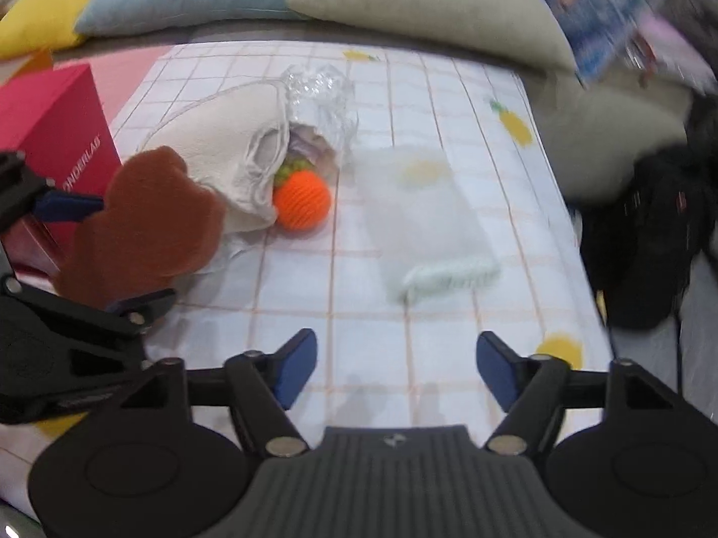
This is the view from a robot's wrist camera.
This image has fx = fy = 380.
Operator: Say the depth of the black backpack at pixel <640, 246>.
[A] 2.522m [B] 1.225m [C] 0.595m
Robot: [C]
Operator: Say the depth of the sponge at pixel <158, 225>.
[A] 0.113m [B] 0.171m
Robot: [B]
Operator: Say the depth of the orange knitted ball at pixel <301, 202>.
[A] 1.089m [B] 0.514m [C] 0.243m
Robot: [C]
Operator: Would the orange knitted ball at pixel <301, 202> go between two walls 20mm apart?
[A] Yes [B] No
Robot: [B]
